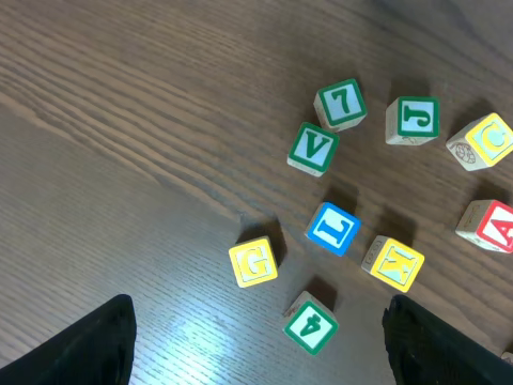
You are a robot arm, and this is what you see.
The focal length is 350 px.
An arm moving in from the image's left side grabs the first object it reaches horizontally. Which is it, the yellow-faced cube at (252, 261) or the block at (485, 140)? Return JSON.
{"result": "the yellow-faced cube"}
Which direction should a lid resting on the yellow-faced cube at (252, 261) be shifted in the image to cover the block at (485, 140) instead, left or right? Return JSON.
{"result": "right"}
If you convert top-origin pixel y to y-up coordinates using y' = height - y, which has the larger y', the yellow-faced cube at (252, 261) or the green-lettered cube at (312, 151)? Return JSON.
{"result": "the green-lettered cube"}
